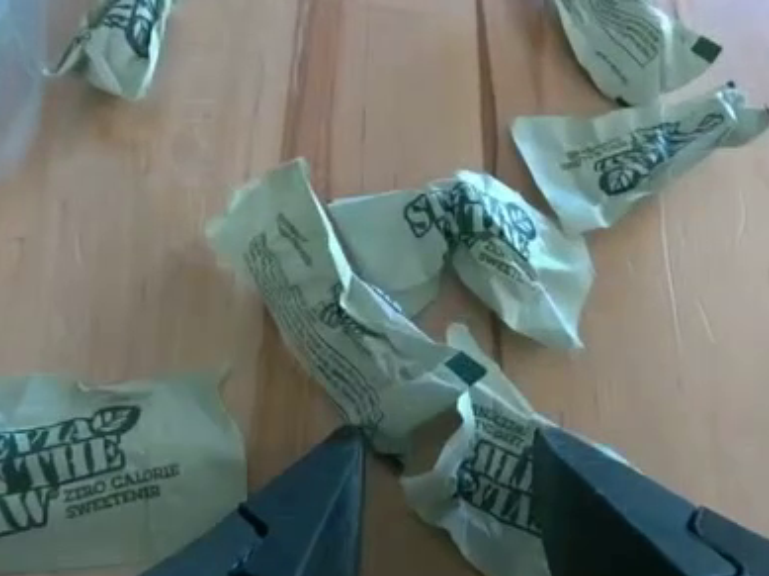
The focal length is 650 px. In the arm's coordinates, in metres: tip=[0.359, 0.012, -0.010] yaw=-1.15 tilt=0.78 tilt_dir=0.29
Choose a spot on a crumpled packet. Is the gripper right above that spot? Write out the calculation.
Crumpled packet: at (493, 466)
Spot straight below the gripper: (463, 463)
Offset right in the picture ≈ 0.005 m
Offset up in the picture ≈ -0.001 m
Picture right, in the arm's axes = (cos(yaw), sin(yaw)) = (cos(-1.15), sin(-1.15)) = (0.408, -0.913)
Picture up, in the arm's axes = (-sin(yaw), cos(yaw)) = (0.913, 0.408)
Move = offset right × picture right + offset up × picture up = 0.005 × (0.408, -0.913) + (-0.001) × (0.913, 0.408) = (0.001, -0.005) m
Target = tip + move = (0.359, 0.012) + (0.001, -0.005) = (0.360, 0.007) m
Distance to move = √(0.001² + (-0.005)²) = 0.005 m
Lined up (within 0.02 m)? 0.005 < 0.02, so yes
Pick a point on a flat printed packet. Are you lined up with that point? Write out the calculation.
Flat printed packet: at (40, 476)
Spot straight below the gripper: (463, 463)
Offset right in the picture ≈ -0.067 m
Offset up in the picture ≈ -0.005 m
Picture right, in the arm's axes = (cos(yaw), sin(yaw)) = (cos(-1.15), sin(-1.15)) = (0.408, -0.913)
Picture up, in the arm's axes = (-sin(yaw), cos(yaw)) = (0.913, 0.408)
Move = offset right × picture right + offset up × picture up = -0.067 × (0.408, -0.913) + (-0.005) × (0.913, 0.408) = (-0.032, 0.059) m
Target = tip + move = (0.359, 0.012) + (-0.032, 0.059) = (0.327, 0.071) m
Distance to move = √((-0.032)² + 0.059²) = 0.067 m
Lined up (within 0.02 m)? 0.067 ≥ 0.02, so no
